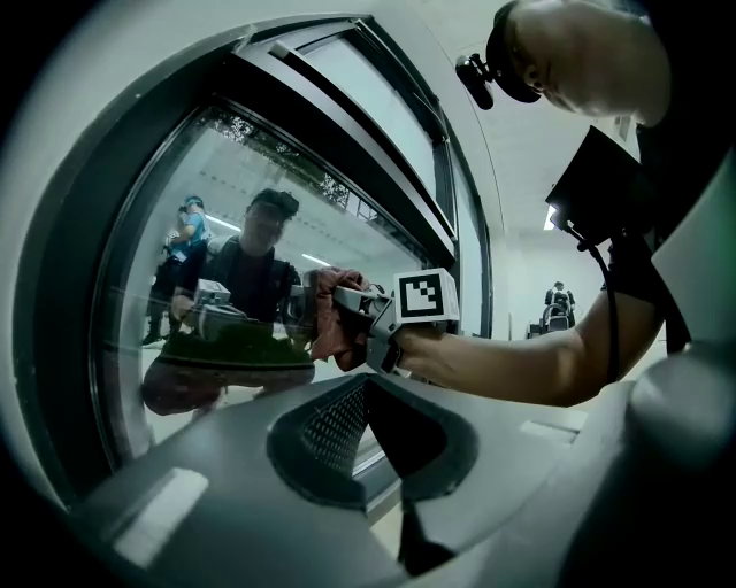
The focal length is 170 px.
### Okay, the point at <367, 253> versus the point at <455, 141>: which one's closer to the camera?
the point at <367, 253>

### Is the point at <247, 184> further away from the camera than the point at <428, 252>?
no

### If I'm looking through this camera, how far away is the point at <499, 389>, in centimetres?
16 cm

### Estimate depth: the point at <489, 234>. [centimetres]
290 cm

